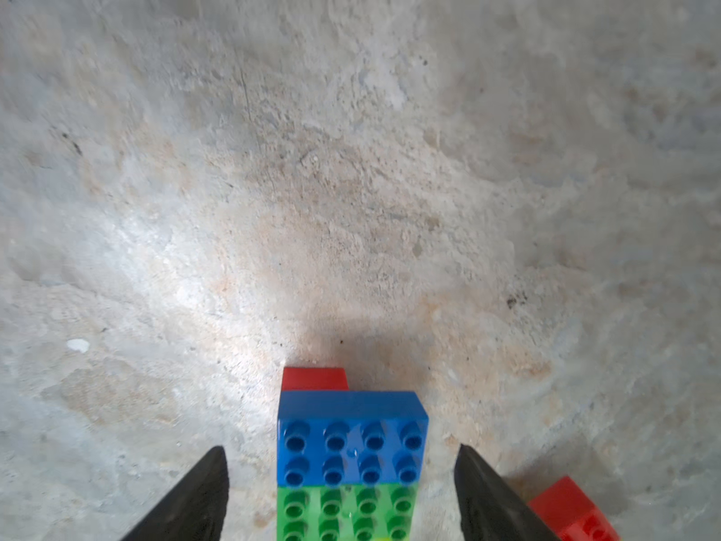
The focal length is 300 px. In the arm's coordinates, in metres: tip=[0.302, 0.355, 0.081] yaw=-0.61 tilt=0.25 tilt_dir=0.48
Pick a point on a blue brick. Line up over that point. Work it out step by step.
Blue brick: pixel (350, 440)
Where the gripper would land: (329, 390)
Error right in the picture ≈ 0.007 m
Error up in the picture ≈ -0.013 m
Picture right, in the arm's axes = (cos(yaw), sin(yaw)) = (cos(-0.61), sin(-0.61)) = (0.820, -0.573)
Picture up, in the arm's axes = (-sin(yaw), cos(yaw)) = (0.573, 0.820)
Move = error right · picture right + error up · picture up = 0.007 · (0.820, -0.573) + (-0.013) · (0.573, 0.820) = (-0.002, -0.015) m
New position = tip + move = (0.302, 0.355) + (-0.002, -0.015) = (0.300, 0.340) m
Distance to move = √((-0.002)² + (-0.015)²) = 0.015 m
Lined up before the move (within 0.02 m)? 0.015 < 0.02, so yes
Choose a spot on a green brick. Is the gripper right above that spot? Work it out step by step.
Green brick: pixel (349, 513)
Where the gripper would land: (329, 390)
Error right in the picture ≈ 0.007 m
Error up in the picture ≈ -0.050 m
Picture right, in the arm's axes = (cos(yaw), sin(yaw)) = (cos(-0.61), sin(-0.61)) = (0.820, -0.573)
Picture up, in the arm's axes = (-sin(yaw), cos(yaw)) = (0.573, 0.820)
Move = error right · picture right + error up · picture up = 0.007 · (0.820, -0.573) + (-0.050) · (0.573, 0.820) = (-0.023, -0.045) m
New position = tip + move = (0.302, 0.355) + (-0.023, -0.045) = (0.279, 0.310) m
Distance to move = √((-0.023)² + (-0.045)²) = 0.051 m
Lined up (within 0.02 m)? 0.051 ≥ 0.02, so no
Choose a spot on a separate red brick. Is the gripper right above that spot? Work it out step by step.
Separate red brick: pixel (573, 510)
Where the gripper would land: (329, 390)
Error right in the picture ≈ 0.125 m
Error up in the picture ≈ -0.069 m
Picture right, in the arm's axes = (cos(yaw), sin(yaw)) = (cos(-0.61), sin(-0.61)) = (0.820, -0.573)
Picture up, in the arm's axes = (-sin(yaw), cos(yaw)) = (0.573, 0.820)
Move = error right · picture right + error up · picture up = 0.125 · (0.820, -0.573) + (-0.069) · (0.573, 0.820) = (0.063, -0.128) m
New position = tip + move = (0.302, 0.355) + (0.063, -0.128) = (0.365, 0.227) m
Distance to move = √(0.063² + (-0.128)²) = 0.143 m
Lined up (within 0.02 m)? 0.143 ≥ 0.02, so no
